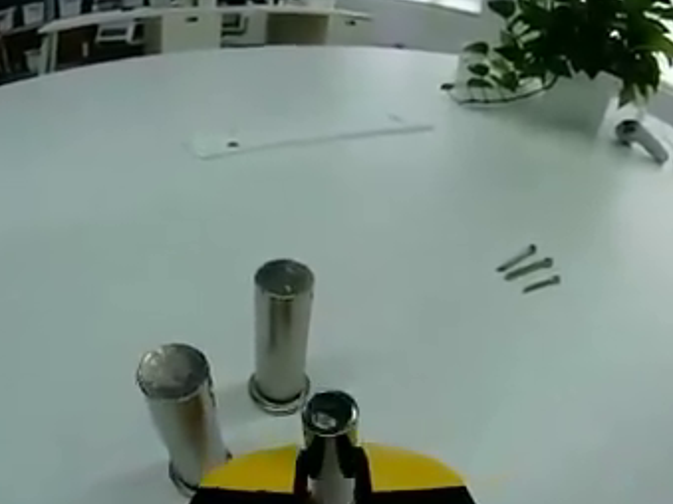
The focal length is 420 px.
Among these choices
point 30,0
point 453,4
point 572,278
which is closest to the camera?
point 572,278

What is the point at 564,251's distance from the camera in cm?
30.3

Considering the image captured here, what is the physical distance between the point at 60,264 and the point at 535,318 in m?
0.293

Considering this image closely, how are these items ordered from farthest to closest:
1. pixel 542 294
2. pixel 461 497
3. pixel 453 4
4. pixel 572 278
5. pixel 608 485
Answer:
pixel 453 4
pixel 572 278
pixel 542 294
pixel 608 485
pixel 461 497

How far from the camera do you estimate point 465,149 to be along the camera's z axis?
0.457m

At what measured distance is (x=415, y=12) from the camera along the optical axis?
3.060 m

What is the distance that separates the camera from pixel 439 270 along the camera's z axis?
0.261m

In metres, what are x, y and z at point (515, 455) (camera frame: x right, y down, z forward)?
(0.079, 0.088, 0.157)

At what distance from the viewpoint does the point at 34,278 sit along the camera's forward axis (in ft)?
0.674

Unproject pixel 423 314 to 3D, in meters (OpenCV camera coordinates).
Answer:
(0.048, 0.034, 0.226)

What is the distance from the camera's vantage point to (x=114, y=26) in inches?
134.39

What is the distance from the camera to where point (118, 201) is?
285 millimetres

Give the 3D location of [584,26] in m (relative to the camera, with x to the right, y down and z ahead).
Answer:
(0.443, -0.403, 0.576)

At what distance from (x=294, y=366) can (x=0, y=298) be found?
183 mm

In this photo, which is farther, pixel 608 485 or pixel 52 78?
pixel 52 78

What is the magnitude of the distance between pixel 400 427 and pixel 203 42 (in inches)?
112.19

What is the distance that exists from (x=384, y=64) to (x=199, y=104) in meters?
0.517

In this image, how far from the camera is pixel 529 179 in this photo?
16.33 inches

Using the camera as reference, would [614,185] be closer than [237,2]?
Yes

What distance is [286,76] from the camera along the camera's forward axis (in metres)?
0.655

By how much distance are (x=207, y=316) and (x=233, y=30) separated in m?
4.467

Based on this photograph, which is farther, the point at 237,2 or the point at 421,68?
the point at 237,2

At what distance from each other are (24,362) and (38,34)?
199.65 inches
